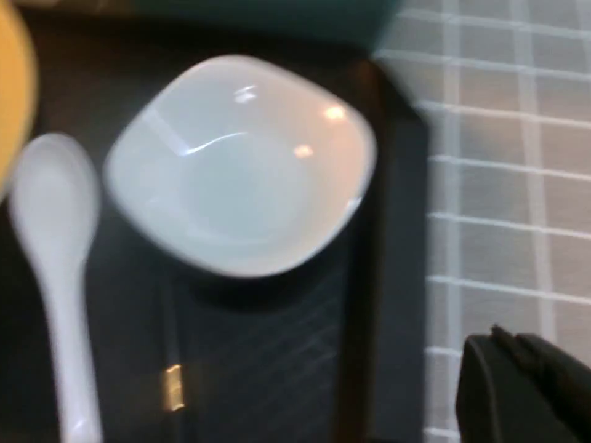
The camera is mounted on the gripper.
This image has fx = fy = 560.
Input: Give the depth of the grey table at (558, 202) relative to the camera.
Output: 33.9 cm.
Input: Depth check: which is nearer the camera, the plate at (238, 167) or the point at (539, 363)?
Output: The point at (539, 363).
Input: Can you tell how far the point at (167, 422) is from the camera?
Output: 26.9 cm.
